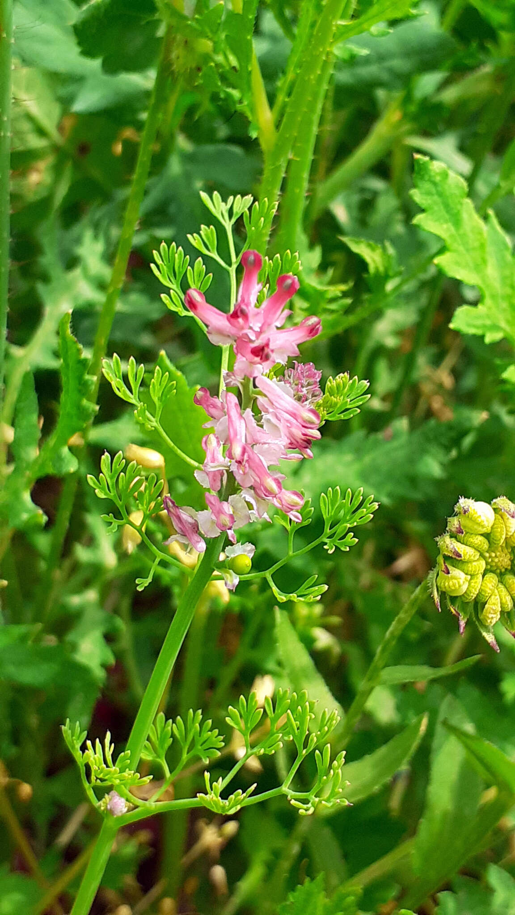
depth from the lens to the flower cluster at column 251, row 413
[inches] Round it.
I'd say 6 inches.
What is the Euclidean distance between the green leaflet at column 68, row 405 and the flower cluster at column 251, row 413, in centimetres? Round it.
About 4 centimetres, straight-line.
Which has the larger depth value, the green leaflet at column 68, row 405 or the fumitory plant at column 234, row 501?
Probably the green leaflet.
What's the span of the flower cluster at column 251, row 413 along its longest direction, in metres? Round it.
I'd say 0.03 metres.
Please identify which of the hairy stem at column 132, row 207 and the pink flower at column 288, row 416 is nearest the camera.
The pink flower, I think.
